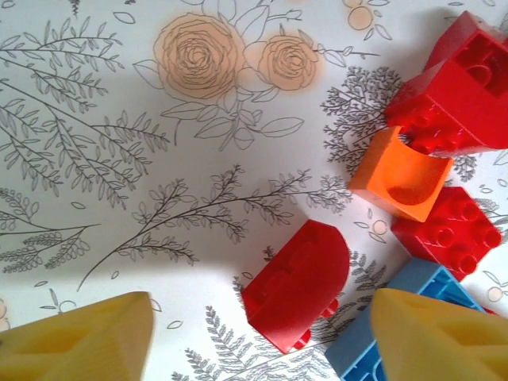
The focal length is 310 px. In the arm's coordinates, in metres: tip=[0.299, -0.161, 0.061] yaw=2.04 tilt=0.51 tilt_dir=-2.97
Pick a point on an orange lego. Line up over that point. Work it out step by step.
Orange lego: at (401, 175)
Going straight down, the gripper lands at: (245, 269)
Error right in the image ≈ 0.073 m
Error up in the image ≈ 0.042 m
Image right, in the arm's axes = (cos(yaw), sin(yaw)) = (cos(2.04), sin(2.04)) = (-0.452, 0.892)
Image up, in the arm's axes = (-sin(yaw), cos(yaw)) = (-0.892, -0.452)
Move = error right × image right + error up × image up = 0.073 × (-0.452, 0.892) + 0.042 × (-0.892, -0.452) = (-0.070, 0.046) m
Target = tip + move = (0.299, -0.161) + (-0.070, 0.046) = (0.229, -0.115) m
Distance to move = √((-0.070)² + 0.046²) = 0.084 m
Lined up to begin with (within 0.02 m)? 0.084 ≥ 0.02, so no
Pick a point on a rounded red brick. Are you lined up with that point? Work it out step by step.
Rounded red brick: at (295, 281)
Going straight down, the gripper lands at: (245, 269)
Error right in the image ≈ 0.015 m
Error up in the image ≈ 0.003 m
Image right, in the arm's axes = (cos(yaw), sin(yaw)) = (cos(2.04), sin(2.04)) = (-0.452, 0.892)
Image up, in the arm's axes = (-sin(yaw), cos(yaw)) = (-0.892, -0.452)
Move = error right × image right + error up × image up = 0.015 × (-0.452, 0.892) + 0.003 × (-0.892, -0.452) = (-0.009, 0.012) m
Target = tip + move = (0.299, -0.161) + (-0.009, 0.012) = (0.290, -0.149) m
Distance to move = √((-0.009)² + 0.012²) = 0.015 m
Lined up (within 0.02 m)? 0.015 < 0.02, so yes
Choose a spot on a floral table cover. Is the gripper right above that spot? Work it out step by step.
Floral table cover: at (159, 199)
Going straight down, the gripper lands at: (245, 269)
Error right in the image ≈ -0.037 m
Error up in the image ≈ 0.033 m
Image right, in the arm's axes = (cos(yaw), sin(yaw)) = (cos(2.04), sin(2.04)) = (-0.452, 0.892)
Image up, in the arm's axes = (-sin(yaw), cos(yaw)) = (-0.892, -0.452)
Move = error right × image right + error up × image up = -0.037 × (-0.452, 0.892) + 0.033 × (-0.892, -0.452) = (-0.013, -0.048) m
Target = tip + move = (0.299, -0.161) + (-0.013, -0.048) = (0.286, -0.209) m
Distance to move = √((-0.013)² + (-0.048)²) = 0.050 m
Lined up (within 0.02 m)? 0.050 ≥ 0.02, so no
